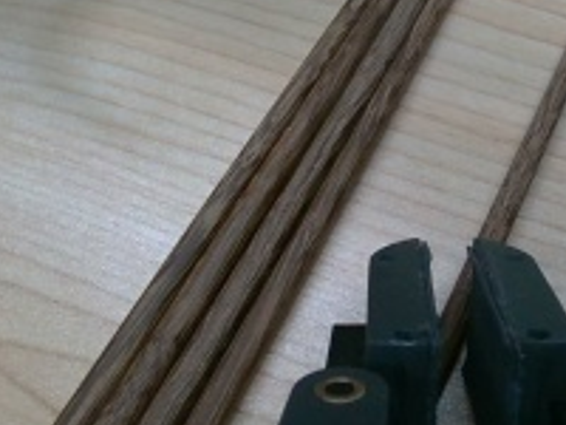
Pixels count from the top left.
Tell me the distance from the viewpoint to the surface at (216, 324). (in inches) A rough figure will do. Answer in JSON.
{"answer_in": 4}
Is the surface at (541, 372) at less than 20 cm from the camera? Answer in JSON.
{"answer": true}
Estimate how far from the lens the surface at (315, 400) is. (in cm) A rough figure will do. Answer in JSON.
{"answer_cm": 7}
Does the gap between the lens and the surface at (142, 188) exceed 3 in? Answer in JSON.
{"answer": true}
